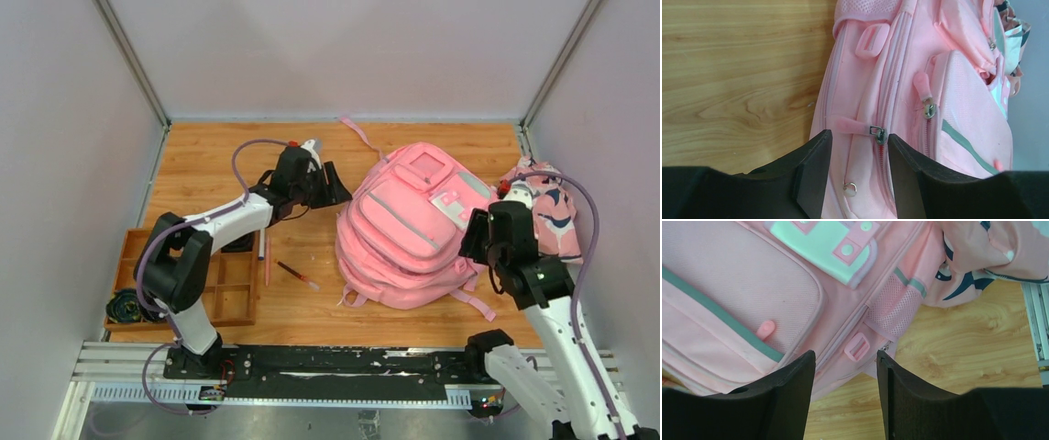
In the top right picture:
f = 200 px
**how far is the hand from the metal zipper pulls at (876,133) at the finger tips**
About 15 mm.

